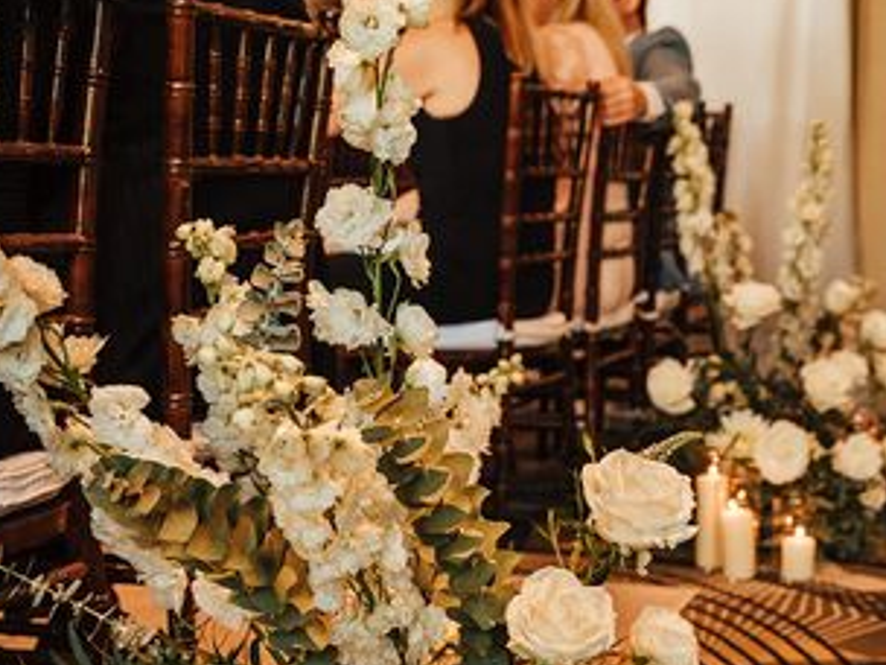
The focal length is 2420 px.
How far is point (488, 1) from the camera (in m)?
3.776
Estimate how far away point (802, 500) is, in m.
3.683
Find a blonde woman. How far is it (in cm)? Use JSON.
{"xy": [578, 65], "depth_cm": 420.8}
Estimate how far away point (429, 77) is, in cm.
359.3
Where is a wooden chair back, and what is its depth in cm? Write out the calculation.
Position in the image: (234, 138)
Edges: (182, 430), (257, 16)
Size in pixels = √((257 - 182)² + (430 - 16)²) = 421 px
Physical size ≈ 44.0 cm
Depth = focal length × physical size / size in pixels = 2420 × 44.0 / 421 = 252.9 cm
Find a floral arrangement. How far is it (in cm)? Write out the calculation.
Position in the image: (794, 368)
Edges: (683, 106), (869, 549)
Size in pixels = √((869 - 683)² + (549 - 106)²) = 480 px
Physical size ≈ 74.7 cm
Depth = focal length × physical size / size in pixels = 2420 × 74.7 / 480 = 376.6 cm
